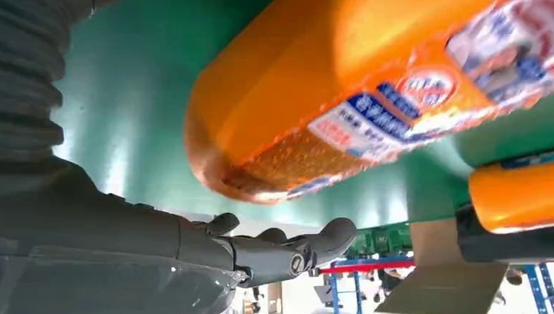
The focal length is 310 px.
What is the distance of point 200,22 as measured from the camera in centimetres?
13.7

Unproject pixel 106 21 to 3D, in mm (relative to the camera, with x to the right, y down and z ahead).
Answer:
(-73, -58, 134)

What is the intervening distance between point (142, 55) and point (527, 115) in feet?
0.90

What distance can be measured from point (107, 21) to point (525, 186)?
0.37 meters

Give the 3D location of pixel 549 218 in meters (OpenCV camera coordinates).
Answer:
(0.265, 0.060, 0.301)

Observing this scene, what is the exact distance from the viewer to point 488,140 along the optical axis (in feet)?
0.93

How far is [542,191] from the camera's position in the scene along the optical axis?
0.30 meters

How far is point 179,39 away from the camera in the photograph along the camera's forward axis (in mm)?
146

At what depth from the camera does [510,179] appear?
31.8 centimetres

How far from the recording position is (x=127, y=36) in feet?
0.47

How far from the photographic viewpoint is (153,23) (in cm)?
13.6

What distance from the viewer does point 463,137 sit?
0.27 m

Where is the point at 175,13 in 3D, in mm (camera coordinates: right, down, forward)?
(-43, -61, 132)

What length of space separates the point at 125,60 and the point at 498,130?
0.945 ft

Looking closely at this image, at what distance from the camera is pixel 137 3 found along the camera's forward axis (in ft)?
0.41
